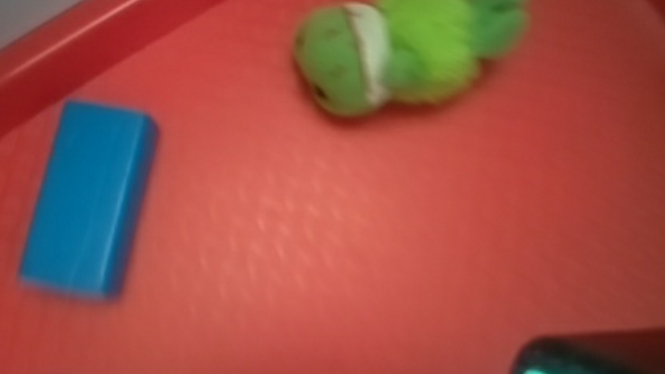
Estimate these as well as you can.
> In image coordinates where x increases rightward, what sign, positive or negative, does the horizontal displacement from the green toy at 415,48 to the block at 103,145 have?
Negative
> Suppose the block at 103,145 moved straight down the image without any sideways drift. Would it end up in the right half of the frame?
No
